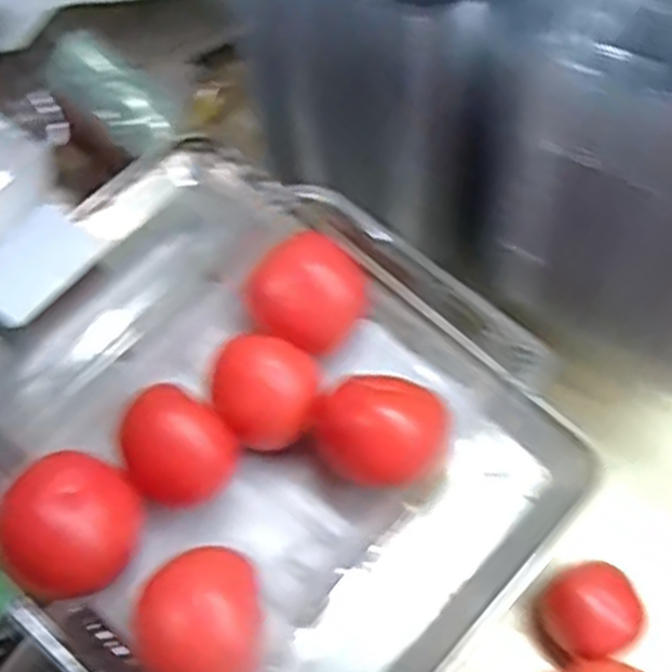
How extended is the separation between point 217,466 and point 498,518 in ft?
0.507

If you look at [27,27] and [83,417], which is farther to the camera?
[27,27]

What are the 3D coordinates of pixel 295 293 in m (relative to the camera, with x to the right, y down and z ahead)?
(-0.022, -0.023, 0.466)

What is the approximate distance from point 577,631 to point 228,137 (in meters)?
0.454

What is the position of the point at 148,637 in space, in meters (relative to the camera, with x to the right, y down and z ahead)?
(-0.083, 0.134, 0.369)

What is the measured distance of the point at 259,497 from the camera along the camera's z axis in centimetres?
45.8

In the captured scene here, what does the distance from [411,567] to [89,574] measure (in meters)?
0.167

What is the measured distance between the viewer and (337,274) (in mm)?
475

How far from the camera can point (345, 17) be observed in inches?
20.06

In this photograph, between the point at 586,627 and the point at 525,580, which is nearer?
the point at 525,580

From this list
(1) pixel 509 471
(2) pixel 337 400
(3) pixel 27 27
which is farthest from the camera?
(3) pixel 27 27

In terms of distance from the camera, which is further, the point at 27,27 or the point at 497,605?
the point at 27,27

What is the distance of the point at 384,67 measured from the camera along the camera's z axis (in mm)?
525

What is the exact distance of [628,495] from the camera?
609mm

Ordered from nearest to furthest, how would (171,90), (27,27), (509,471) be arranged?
(509,471), (27,27), (171,90)

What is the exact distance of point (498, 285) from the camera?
607 mm

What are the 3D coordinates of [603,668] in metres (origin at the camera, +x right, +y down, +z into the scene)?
(0.154, 0.192, 0.501)

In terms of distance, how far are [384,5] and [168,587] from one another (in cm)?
32.5

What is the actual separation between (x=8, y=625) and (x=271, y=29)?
39.9 cm

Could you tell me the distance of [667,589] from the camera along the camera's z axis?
580mm

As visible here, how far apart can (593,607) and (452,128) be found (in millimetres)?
298

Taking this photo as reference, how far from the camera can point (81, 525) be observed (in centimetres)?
37.8

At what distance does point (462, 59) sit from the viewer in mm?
496
